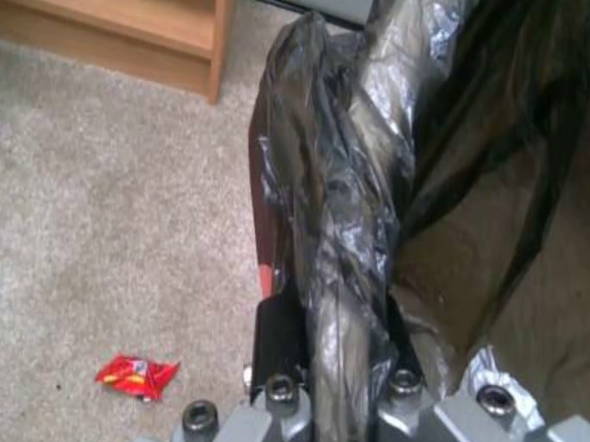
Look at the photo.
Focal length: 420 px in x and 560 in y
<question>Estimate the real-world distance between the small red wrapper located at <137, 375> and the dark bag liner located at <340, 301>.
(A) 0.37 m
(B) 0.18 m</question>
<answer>(A)</answer>
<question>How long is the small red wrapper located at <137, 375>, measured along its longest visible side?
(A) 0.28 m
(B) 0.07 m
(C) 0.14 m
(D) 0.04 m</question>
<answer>(B)</answer>
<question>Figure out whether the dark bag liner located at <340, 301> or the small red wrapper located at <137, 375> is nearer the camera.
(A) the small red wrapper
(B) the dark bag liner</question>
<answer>(B)</answer>
